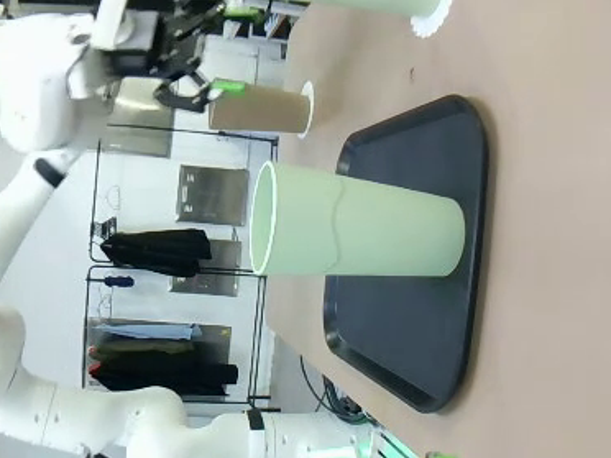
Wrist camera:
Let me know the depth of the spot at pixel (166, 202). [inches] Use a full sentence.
The camera is separated from the spot at pixel (166, 202) by 167.8 inches.
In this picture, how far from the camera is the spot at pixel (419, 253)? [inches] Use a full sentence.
The spot at pixel (419, 253) lies at roughly 18.0 inches from the camera.
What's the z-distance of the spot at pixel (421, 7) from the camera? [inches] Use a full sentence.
Relative to the camera, the spot at pixel (421, 7) sits at a depth of 21.3 inches.
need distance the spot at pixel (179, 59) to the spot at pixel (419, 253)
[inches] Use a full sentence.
Taking depth into account, the spot at pixel (179, 59) and the spot at pixel (419, 253) are 14.3 inches apart.
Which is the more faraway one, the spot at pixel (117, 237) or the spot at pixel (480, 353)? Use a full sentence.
Of the spot at pixel (117, 237) and the spot at pixel (480, 353), the one sitting further away is the spot at pixel (117, 237).
